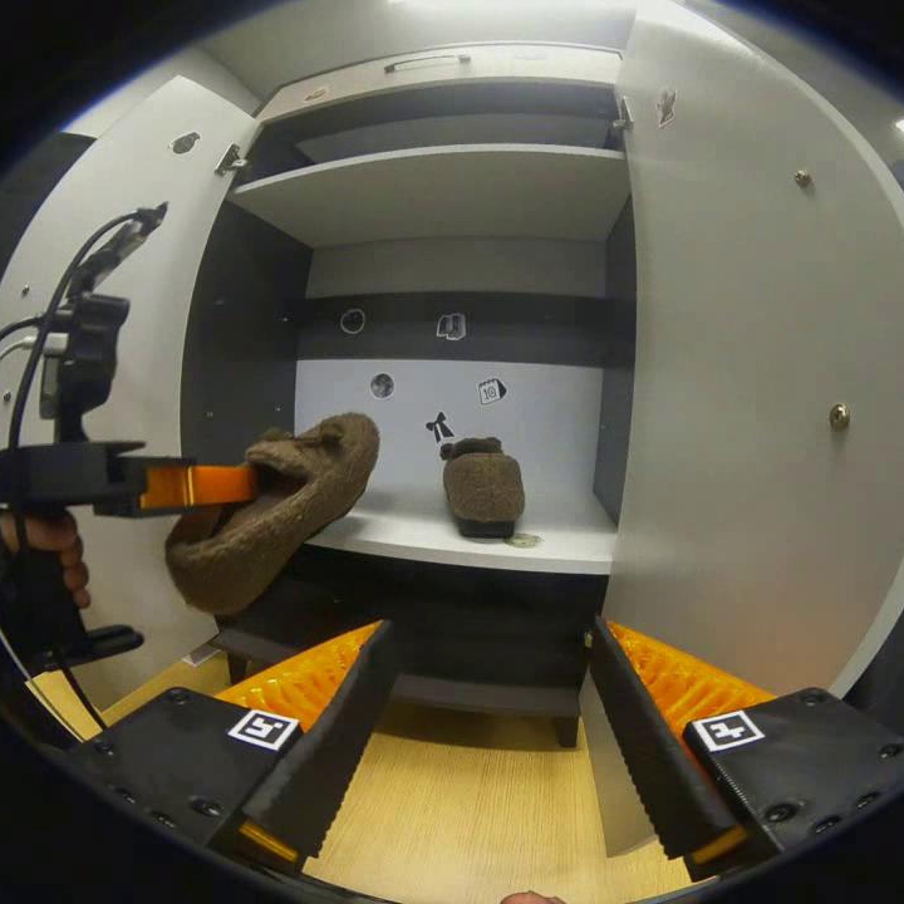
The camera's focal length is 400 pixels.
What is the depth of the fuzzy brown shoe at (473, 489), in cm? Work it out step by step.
True size: about 7.2 cm
Endpoints: (446, 494), (521, 482)
Apparent size = sqrt((521 - 446)^2 + (494 - 482)^2) = 76 px
Distance from the camera = focal length * true size / apparent size = 400 * 7.2 / 76 = 37.9 cm
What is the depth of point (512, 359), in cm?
57.5
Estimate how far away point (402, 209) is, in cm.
43.9
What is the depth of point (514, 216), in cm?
46.1
